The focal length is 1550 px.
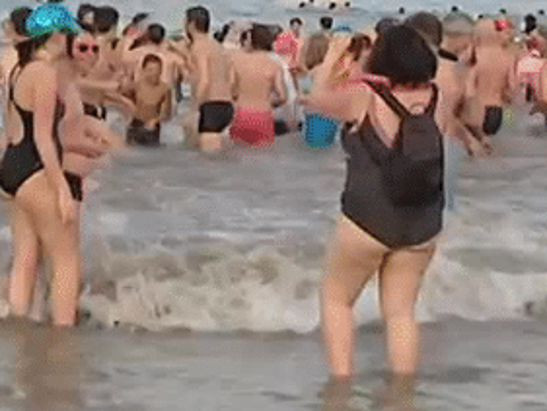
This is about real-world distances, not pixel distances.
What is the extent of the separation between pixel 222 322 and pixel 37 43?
1838 millimetres

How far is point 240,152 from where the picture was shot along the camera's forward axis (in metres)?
13.6

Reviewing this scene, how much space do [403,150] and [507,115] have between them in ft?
35.9

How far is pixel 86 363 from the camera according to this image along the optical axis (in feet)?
21.9

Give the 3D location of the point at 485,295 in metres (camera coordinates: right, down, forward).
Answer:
(1.14, 0.48, 8.32)

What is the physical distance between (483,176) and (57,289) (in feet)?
20.3

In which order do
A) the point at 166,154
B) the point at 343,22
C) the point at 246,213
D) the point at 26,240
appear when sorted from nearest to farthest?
the point at 26,240 → the point at 246,213 → the point at 166,154 → the point at 343,22

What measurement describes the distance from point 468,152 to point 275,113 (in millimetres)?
1909

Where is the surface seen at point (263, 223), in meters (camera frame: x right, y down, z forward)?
(-0.06, 0.12, 10.19)

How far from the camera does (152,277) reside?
27.2 ft

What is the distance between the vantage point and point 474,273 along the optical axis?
856cm

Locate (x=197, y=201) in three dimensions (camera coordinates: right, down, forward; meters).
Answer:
(-0.54, -0.03, 11.06)

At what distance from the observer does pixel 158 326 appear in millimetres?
7641

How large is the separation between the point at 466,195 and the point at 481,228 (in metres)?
1.64

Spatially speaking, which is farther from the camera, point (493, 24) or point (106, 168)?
point (493, 24)

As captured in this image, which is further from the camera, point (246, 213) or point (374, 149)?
point (246, 213)

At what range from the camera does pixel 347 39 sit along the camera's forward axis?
995cm

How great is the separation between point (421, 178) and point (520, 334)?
2151 mm

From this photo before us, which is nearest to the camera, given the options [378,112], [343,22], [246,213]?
[378,112]

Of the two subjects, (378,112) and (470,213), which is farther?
(470,213)

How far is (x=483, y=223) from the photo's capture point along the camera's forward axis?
10270 mm

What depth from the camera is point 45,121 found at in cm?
660

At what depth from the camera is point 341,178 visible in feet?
40.8
